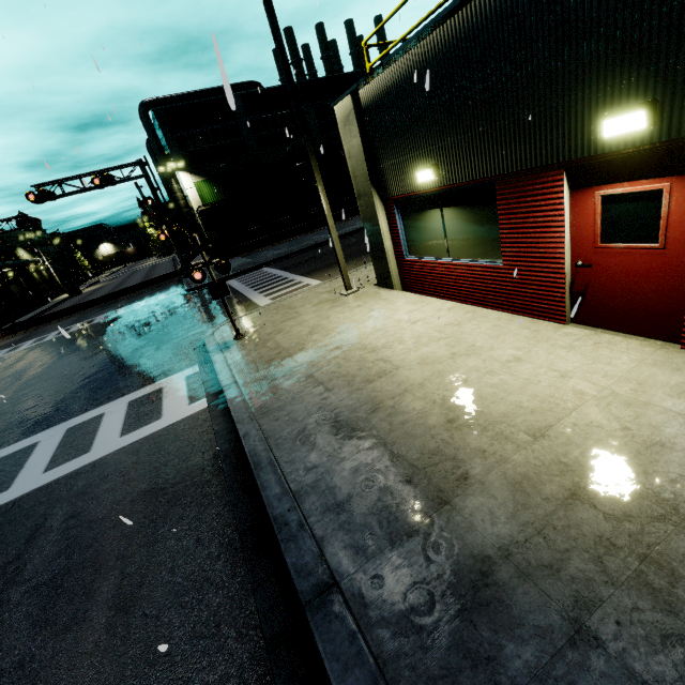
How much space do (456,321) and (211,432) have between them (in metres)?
5.17

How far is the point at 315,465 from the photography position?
4352 mm

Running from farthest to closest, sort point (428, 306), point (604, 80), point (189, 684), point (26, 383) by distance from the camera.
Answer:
point (26, 383), point (428, 306), point (604, 80), point (189, 684)

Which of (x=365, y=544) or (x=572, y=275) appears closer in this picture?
(x=365, y=544)

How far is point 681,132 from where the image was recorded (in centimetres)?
370

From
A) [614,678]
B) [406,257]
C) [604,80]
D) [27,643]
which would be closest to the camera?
[614,678]

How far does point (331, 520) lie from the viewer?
140 inches

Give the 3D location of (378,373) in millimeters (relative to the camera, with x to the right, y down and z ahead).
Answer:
(624, 531, 5957)

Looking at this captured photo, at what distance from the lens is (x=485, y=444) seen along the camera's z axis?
3.88 metres

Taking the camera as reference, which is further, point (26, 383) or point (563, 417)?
point (26, 383)

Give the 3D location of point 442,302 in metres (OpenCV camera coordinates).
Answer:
(2.35, -0.94, 8.04)

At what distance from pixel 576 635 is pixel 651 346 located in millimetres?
3979

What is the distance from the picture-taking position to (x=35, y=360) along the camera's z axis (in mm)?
16531

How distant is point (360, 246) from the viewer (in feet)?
65.1

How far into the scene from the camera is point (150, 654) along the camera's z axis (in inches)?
123

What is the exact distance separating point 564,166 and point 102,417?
10.4 meters

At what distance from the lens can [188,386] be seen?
8.41 m

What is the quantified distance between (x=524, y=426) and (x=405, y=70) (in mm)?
6777

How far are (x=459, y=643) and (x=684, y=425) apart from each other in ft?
10.0

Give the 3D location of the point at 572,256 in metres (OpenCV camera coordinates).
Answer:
(3.61, -1.35, 5.38)

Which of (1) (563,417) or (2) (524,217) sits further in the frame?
(2) (524,217)

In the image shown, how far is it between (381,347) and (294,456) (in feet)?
9.82

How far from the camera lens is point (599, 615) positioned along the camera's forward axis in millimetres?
2301
